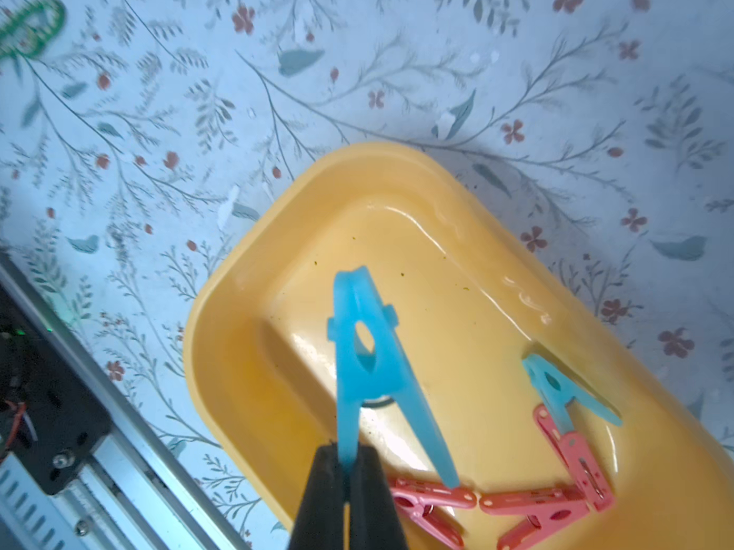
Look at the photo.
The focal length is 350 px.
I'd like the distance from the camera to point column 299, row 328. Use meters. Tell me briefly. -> About 0.233m.
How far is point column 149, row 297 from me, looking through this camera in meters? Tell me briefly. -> Point column 149, row 297 sits about 0.248m away.
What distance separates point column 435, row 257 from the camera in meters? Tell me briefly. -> That's 0.223m.
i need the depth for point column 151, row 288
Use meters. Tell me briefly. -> Estimated at 0.248m.
